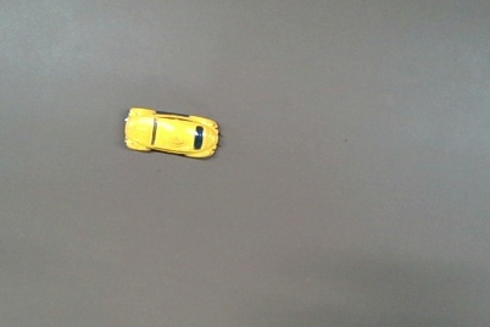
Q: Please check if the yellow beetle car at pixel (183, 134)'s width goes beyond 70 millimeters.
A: no
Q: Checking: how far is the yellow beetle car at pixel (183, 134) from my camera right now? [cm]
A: Somewhere near 52.2 centimeters.
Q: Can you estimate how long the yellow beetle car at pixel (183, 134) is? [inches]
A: I'd guess 4.1 inches.
